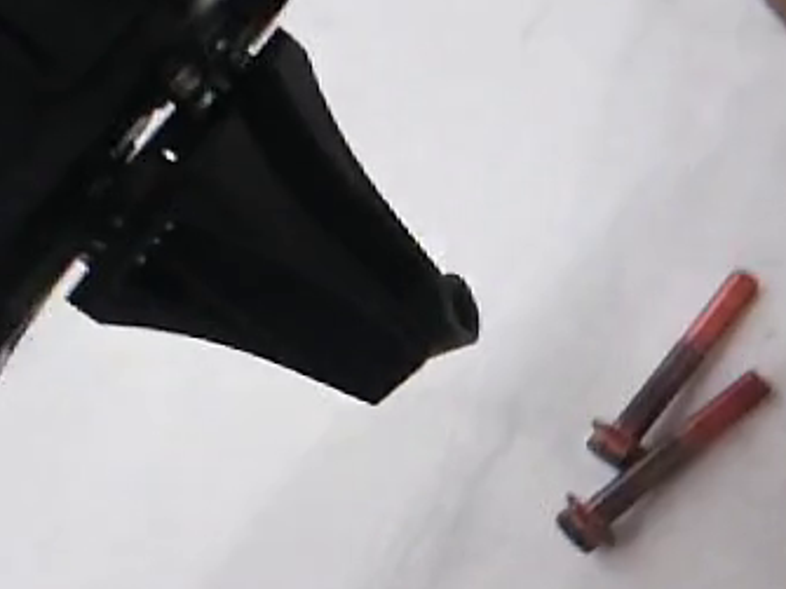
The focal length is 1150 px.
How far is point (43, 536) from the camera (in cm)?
56.5
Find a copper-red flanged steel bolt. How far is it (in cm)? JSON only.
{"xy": [613, 439], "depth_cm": 33.5}
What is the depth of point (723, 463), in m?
0.322
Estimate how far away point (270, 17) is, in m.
0.211
